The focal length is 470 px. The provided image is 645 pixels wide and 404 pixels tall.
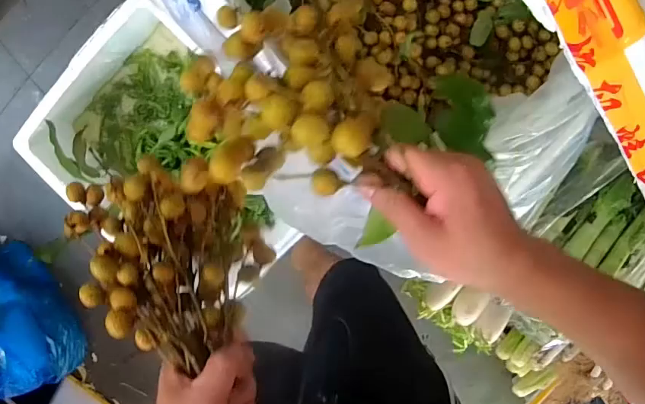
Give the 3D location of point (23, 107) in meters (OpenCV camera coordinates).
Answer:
(-0.843, -0.253, 1.106)

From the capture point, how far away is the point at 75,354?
1.216 m

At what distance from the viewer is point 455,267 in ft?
1.029

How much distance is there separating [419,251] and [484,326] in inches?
33.44

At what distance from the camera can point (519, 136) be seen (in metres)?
0.576

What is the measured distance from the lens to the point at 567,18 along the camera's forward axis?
0.191 metres

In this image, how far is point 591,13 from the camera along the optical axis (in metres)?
0.185

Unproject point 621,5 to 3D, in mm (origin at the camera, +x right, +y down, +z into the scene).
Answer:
(146, -91, 178)

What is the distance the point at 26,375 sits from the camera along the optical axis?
0.940m

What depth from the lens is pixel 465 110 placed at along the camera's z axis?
426 millimetres

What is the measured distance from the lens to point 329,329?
28.19 inches

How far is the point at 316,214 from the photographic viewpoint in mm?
602

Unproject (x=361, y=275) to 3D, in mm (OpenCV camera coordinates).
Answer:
(64, 120, 758)
